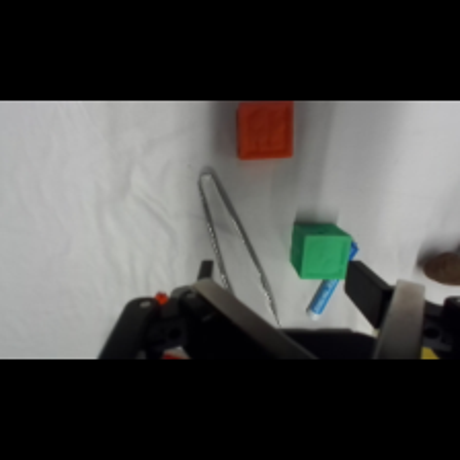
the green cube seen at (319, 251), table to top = 50 millimetres
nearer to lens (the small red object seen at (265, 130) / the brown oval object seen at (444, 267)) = the small red object
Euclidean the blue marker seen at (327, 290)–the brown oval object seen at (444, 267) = 142 millimetres
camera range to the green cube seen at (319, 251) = 293 millimetres
